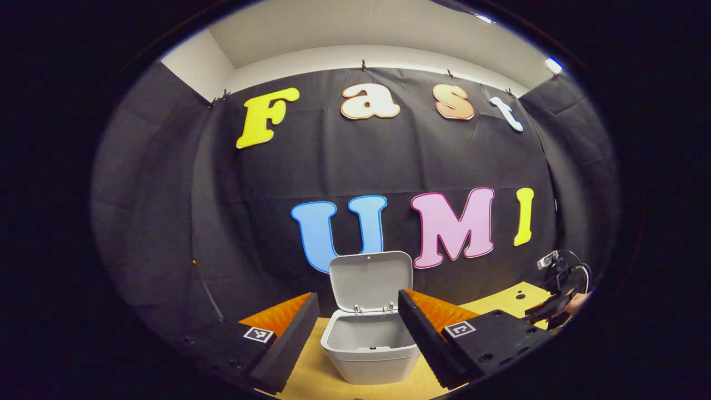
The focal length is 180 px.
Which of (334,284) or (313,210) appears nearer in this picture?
(334,284)

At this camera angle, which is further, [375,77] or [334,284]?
[375,77]

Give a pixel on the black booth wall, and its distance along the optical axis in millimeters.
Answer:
(277, 222), 598 millimeters

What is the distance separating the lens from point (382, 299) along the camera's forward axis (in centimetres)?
39.3

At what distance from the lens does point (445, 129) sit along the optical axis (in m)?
0.594

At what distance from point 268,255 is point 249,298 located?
0.915ft

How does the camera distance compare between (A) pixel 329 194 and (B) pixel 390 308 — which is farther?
(A) pixel 329 194

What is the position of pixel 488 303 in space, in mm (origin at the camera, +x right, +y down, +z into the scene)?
(642, 538, 545)

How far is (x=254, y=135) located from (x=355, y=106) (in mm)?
438

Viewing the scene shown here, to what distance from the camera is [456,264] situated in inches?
23.43

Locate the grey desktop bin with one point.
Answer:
(370, 344)

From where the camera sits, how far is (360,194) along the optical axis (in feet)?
1.980

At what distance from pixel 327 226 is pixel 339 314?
0.329m

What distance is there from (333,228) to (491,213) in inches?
24.79

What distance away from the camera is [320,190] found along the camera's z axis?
1.974ft

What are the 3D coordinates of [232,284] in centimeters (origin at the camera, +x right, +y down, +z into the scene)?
(-52.1, 38.4, 54.8)

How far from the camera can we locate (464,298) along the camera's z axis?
60.4cm

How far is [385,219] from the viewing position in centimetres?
60.2

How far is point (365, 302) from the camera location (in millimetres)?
396
